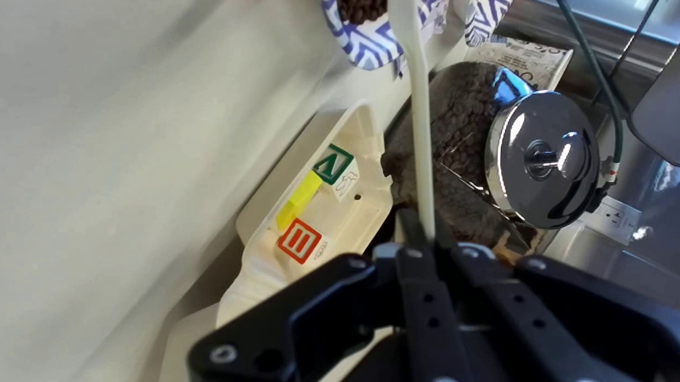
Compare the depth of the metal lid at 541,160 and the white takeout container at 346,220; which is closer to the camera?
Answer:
The metal lid.
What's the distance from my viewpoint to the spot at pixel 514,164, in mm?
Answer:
365 millimetres.
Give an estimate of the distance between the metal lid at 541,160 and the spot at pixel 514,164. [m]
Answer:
0.033 metres.
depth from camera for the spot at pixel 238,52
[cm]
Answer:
20.5 centimetres.
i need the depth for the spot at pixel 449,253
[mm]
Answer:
130 millimetres.
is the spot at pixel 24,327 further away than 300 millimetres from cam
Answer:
No.
